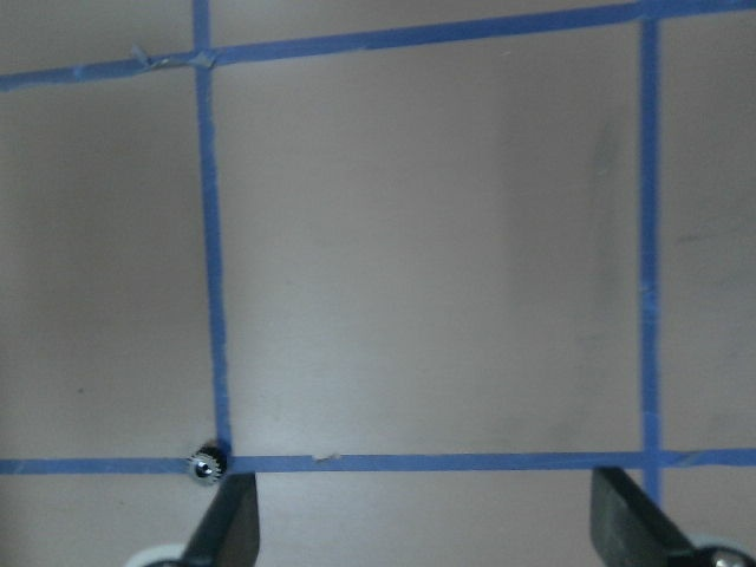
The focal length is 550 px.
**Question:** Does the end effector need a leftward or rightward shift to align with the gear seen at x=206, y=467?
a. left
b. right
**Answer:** a

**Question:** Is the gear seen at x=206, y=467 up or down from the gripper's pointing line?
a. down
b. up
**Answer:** a

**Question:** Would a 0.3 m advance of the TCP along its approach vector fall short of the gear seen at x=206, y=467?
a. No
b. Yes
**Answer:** a

